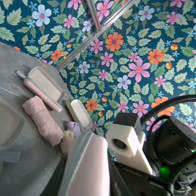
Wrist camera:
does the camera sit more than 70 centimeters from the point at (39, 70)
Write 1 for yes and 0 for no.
0

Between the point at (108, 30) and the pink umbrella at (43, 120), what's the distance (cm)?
73 centimeters

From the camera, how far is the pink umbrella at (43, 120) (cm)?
32 centimeters

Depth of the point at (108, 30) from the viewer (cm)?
78 centimeters

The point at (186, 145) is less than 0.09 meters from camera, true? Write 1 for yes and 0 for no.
0

